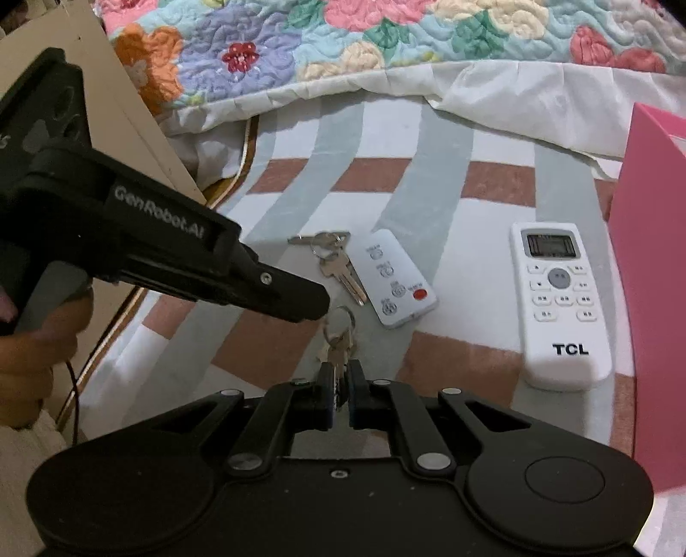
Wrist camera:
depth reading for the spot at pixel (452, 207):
25.2 cm
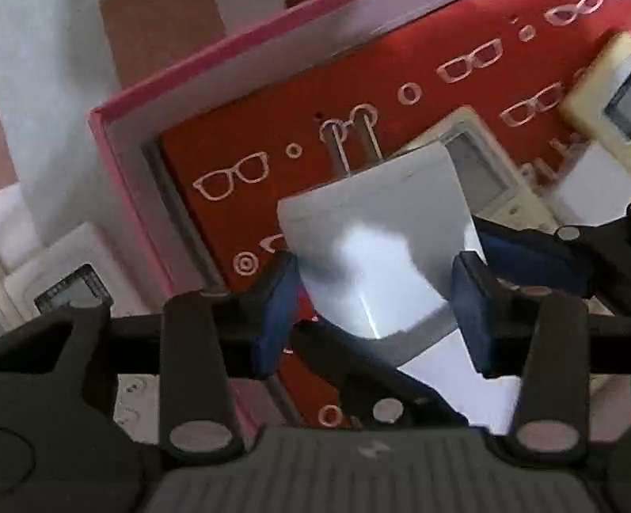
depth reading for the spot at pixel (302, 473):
6.1 cm
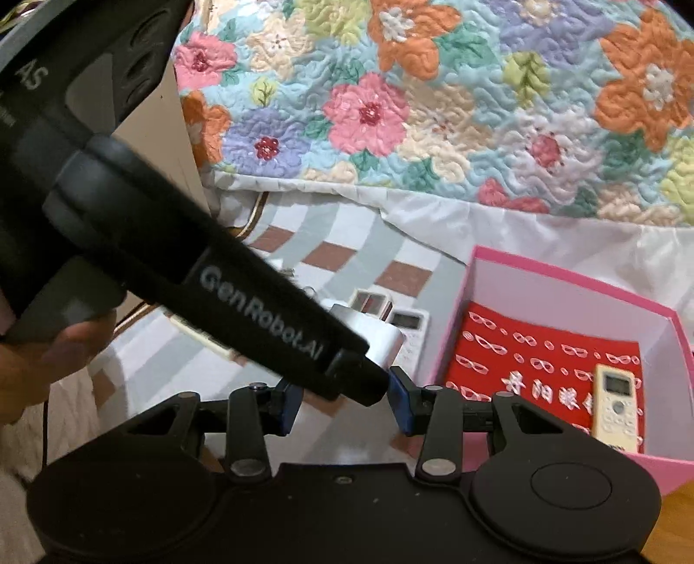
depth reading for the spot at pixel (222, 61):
45.9 cm
